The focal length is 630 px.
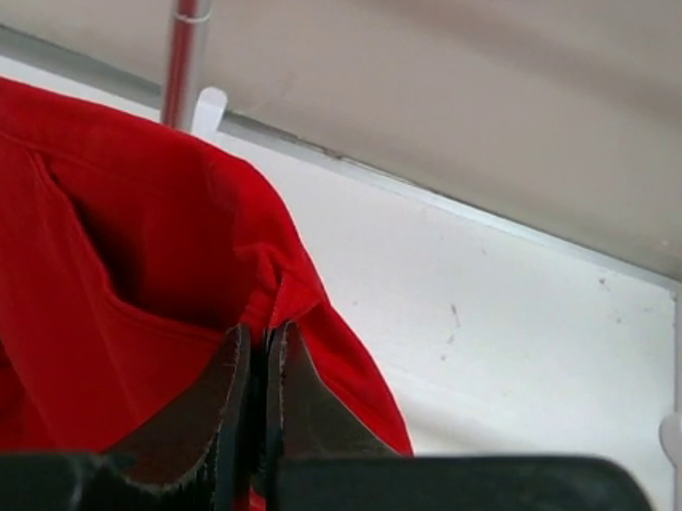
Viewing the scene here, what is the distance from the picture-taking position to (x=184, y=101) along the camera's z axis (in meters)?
0.40

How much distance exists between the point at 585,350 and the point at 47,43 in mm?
645

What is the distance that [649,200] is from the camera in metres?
0.67

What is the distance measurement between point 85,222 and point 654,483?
546mm

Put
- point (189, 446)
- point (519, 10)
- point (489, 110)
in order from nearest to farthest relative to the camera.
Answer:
1. point (189, 446)
2. point (519, 10)
3. point (489, 110)

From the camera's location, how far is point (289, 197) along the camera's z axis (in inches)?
25.08

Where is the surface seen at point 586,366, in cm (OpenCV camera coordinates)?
(23.1, 10.5, 61.4)

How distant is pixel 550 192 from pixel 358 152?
0.21 m

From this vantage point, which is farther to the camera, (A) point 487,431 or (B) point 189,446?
(A) point 487,431

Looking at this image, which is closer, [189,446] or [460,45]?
[189,446]

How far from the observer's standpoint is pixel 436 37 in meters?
0.58

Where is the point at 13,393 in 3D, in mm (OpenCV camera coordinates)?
(-220, 93, 406)

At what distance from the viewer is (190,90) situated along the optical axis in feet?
1.31

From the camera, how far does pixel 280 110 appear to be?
26.80 inches

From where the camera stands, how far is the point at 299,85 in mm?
650

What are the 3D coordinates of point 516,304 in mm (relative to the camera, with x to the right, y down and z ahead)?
(171, 48, 634)

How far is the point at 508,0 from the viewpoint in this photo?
53.8 centimetres

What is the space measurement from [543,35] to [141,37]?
393 mm

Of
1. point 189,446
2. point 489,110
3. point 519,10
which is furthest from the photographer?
point 489,110

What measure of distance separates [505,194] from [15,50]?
0.55m

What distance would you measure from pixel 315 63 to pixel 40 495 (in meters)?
0.63

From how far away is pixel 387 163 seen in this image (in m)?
0.71
